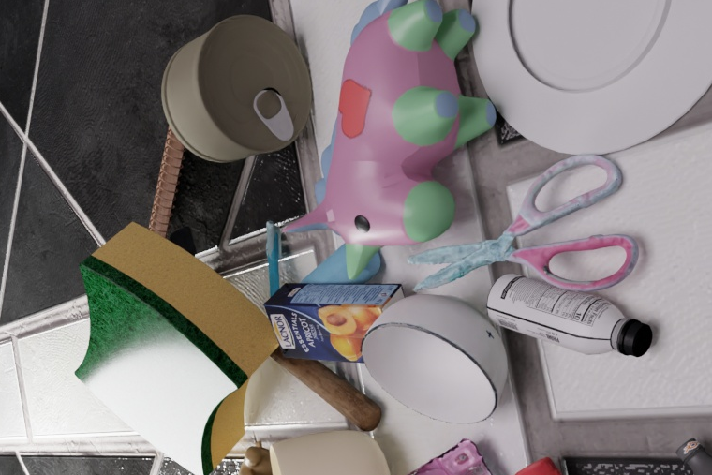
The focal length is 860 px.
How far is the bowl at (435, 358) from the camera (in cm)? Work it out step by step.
Opposite edges: (362, 356), (507, 356)
Real size across the view ≈ 11.4 cm
Size in pixels = 507 − 362 = 145 px
Distance = focal length × real size ÷ size in pixels = 860 × 11.4 ÷ 145 = 67.6 cm
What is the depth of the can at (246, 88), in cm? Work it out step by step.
Opposite edges: (160, 88), (312, 88)
Real size across the view ≈ 14.5 cm
Size in pixels = 312 − 160 = 152 px
Distance = focal length × real size ÷ size in pixels = 860 × 14.5 ÷ 152 = 82.0 cm
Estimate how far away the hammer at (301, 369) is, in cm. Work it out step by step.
Opposite edges: (169, 236), (375, 428)
Real size across the view ≈ 29.1 cm
Size in pixels = √((375 − 169)² + (428 − 236)²) = 282 px
Distance = focal length × real size ÷ size in pixels = 860 × 29.1 ÷ 282 = 88.7 cm
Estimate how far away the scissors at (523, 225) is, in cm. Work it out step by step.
Opposite edges: (415, 289), (637, 243)
Real size across the view ≈ 16.5 cm
Size in pixels = √((637 − 415)² + (289 − 243)²) = 227 px
Distance = focal length × real size ÷ size in pixels = 860 × 16.5 ÷ 227 = 62.5 cm
